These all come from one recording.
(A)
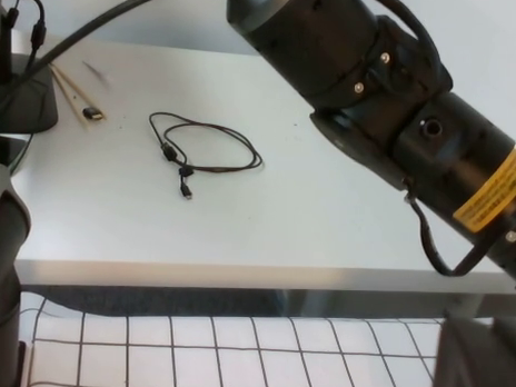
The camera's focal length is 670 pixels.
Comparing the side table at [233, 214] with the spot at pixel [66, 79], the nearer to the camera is the side table at [233, 214].
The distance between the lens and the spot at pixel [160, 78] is 104 cm.
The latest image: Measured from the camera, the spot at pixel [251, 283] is 70 cm away.
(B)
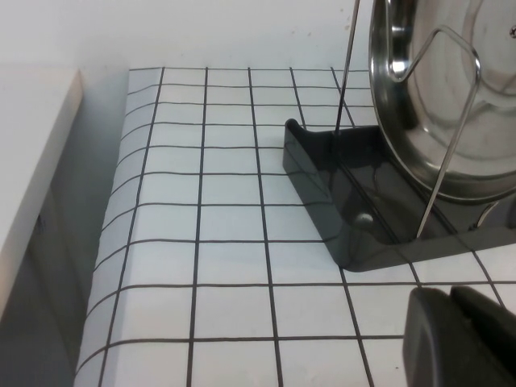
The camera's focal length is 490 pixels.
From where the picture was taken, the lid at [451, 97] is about 39 cm away.
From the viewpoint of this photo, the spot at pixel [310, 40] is 60 cm away.
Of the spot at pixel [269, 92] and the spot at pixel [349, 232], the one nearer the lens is the spot at pixel [349, 232].
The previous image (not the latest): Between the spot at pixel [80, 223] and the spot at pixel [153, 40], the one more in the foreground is the spot at pixel [80, 223].
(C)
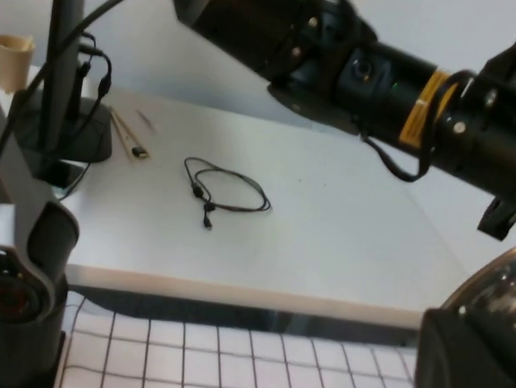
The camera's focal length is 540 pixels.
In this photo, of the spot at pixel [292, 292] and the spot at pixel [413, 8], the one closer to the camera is the spot at pixel [292, 292].
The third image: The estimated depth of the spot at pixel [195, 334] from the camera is 62 cm.
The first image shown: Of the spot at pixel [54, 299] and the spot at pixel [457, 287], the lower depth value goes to the spot at pixel [54, 299].
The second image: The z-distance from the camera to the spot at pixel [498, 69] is 35 cm.
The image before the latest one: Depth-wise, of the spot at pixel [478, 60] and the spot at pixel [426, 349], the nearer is the spot at pixel [426, 349].
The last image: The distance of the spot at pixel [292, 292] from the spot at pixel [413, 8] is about 65 cm.
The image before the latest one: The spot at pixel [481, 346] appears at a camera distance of 8 cm.
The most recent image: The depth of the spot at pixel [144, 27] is 109 cm.
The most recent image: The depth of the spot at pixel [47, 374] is 51 cm.
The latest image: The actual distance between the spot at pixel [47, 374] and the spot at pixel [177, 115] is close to 67 cm.
